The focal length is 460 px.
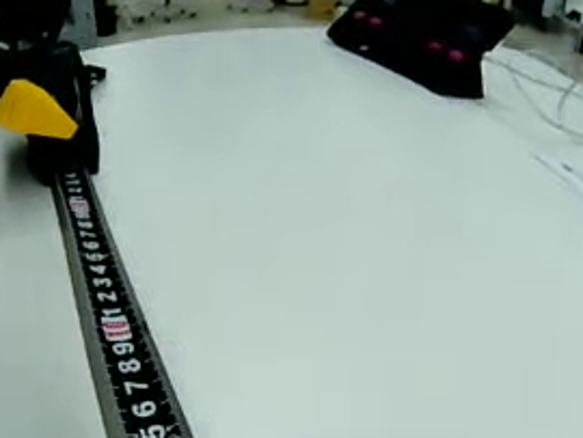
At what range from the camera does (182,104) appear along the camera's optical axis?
0.38 meters

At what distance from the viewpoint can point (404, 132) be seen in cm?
36.4

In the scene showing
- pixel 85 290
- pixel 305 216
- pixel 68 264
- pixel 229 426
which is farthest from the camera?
pixel 305 216

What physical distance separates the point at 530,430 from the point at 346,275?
4.21 inches

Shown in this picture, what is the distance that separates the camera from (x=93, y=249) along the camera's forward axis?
20.6 centimetres

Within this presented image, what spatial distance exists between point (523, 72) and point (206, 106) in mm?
581

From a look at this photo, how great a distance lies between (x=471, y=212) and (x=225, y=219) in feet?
0.49

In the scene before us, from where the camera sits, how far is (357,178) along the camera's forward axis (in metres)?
0.29

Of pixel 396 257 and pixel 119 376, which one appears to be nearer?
pixel 119 376

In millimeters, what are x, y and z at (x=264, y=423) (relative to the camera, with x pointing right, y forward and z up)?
(-8, 142, -68)

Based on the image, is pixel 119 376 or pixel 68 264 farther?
pixel 68 264

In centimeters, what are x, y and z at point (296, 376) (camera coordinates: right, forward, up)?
(0.3, 15.9, -5.7)

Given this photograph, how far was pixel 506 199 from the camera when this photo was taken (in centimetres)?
28.9

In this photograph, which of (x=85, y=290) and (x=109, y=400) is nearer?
(x=109, y=400)

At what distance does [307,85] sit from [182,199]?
0.772 ft

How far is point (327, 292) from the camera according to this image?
0.654ft

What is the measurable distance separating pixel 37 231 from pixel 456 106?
0.40 meters

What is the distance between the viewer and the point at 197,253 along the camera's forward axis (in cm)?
21.8

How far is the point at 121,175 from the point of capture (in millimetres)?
283

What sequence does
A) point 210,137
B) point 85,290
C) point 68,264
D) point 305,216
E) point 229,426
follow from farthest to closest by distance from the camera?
point 210,137 > point 305,216 > point 68,264 > point 85,290 > point 229,426

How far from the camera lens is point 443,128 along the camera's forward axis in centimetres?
38.4

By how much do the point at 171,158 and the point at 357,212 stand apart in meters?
0.13

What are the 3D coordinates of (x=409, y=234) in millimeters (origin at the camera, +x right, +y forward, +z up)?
(64, 243, -6)
